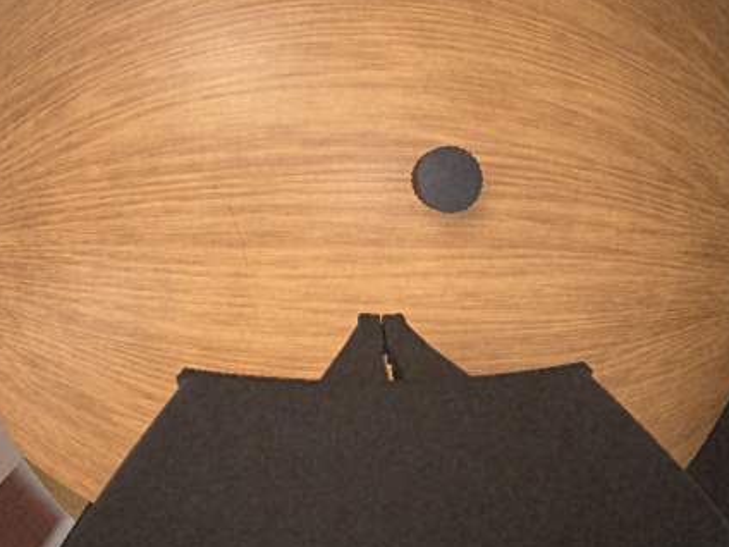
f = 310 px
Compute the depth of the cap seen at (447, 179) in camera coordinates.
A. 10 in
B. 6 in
B. 6 in

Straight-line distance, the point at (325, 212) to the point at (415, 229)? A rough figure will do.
2 in

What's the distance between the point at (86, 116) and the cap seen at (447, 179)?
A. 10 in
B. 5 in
A. 10 in

